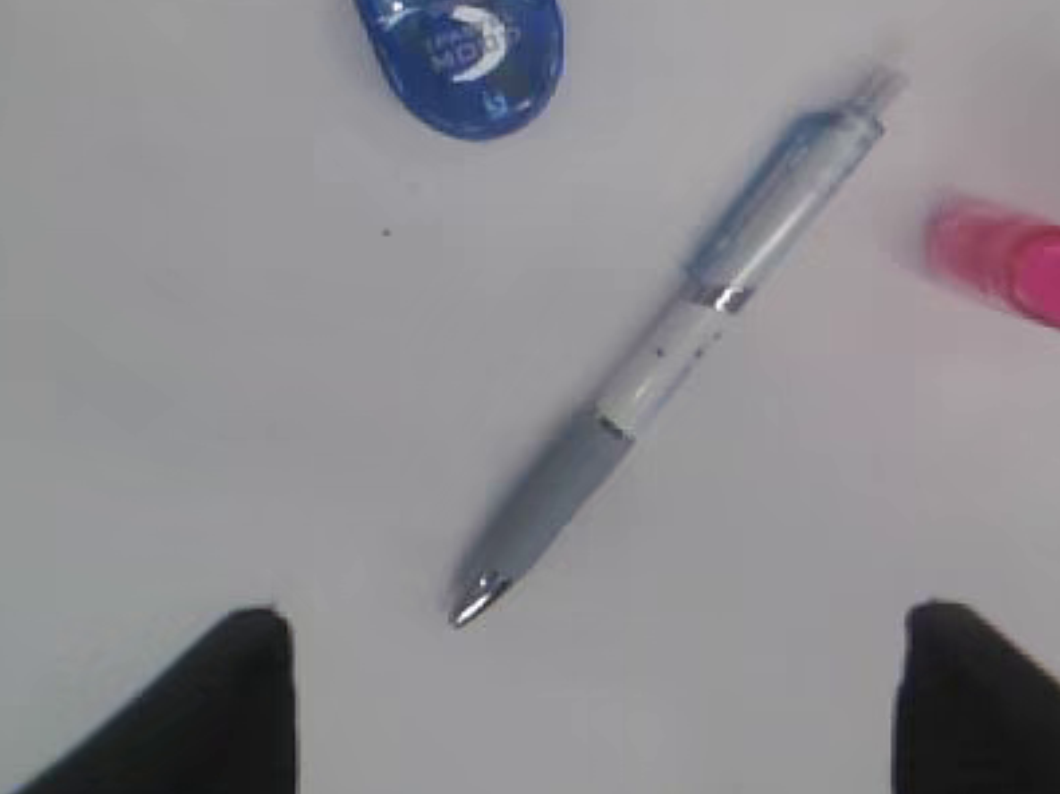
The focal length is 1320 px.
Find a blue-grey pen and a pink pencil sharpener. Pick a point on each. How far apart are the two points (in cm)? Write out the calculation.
Blue-grey pen: at (666, 344), depth ≈ 27.7 cm
Pink pencil sharpener: at (1037, 272), depth ≈ 25.6 cm
Gap across the image ≈ 7.1 cm
Depth gap = 27.7 - 25.6 = 2.1 cm
Distance = √(gap across the image² + depth gap²) = √(7.1² + 2.1²) = 7.4 cm
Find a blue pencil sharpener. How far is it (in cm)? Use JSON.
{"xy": [465, 25], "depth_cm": 24.7}
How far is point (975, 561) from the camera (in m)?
0.306
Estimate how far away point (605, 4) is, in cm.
27.0
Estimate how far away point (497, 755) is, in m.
0.299
